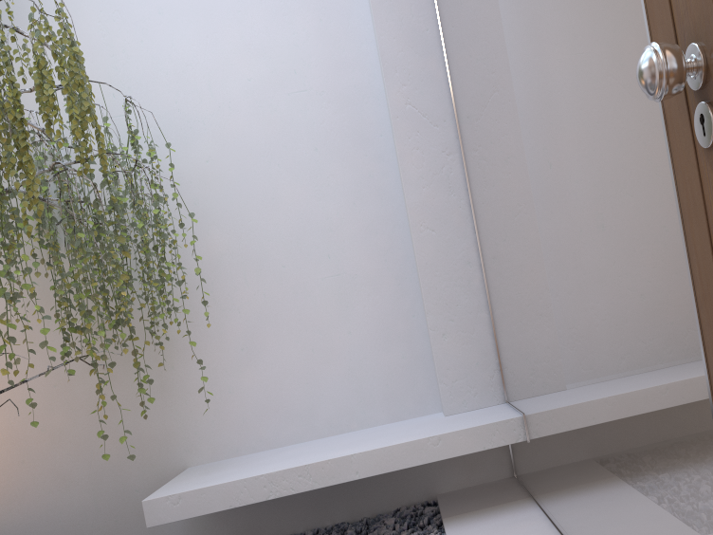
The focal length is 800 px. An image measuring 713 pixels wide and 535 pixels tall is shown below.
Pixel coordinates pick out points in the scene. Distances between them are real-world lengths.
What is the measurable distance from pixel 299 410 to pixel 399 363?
0.50m

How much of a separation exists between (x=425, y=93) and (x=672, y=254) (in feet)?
8.83

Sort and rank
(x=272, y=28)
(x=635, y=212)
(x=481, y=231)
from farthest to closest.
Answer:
(x=272, y=28) → (x=481, y=231) → (x=635, y=212)

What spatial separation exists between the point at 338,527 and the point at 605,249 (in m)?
2.60

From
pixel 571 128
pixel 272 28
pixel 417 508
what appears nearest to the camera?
pixel 571 128

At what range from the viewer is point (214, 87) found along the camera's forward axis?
398 cm

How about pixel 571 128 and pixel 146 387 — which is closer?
pixel 571 128

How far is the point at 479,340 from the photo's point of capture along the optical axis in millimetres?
3657

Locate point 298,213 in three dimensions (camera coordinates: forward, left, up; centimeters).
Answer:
(392, 26, 25)

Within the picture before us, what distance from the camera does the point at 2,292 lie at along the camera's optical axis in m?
3.05

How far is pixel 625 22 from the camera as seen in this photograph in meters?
1.23

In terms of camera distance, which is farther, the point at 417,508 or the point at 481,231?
the point at 417,508

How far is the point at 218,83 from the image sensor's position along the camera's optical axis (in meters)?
3.98

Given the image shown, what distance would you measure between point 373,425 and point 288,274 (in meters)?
0.82

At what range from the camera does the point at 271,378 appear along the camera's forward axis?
3878 millimetres

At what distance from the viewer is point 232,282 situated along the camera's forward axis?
3.91m

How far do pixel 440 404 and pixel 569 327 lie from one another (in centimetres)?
189

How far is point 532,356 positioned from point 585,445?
2.16 feet

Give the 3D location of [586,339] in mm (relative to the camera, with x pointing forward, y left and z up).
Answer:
(1843, -544, -170)

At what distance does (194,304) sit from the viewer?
12.8 feet

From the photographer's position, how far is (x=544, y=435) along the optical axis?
8.86 feet

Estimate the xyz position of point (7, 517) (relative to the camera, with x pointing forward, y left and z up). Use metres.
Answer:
(3.89, 1.46, -1.10)

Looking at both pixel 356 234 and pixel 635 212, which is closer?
pixel 635 212
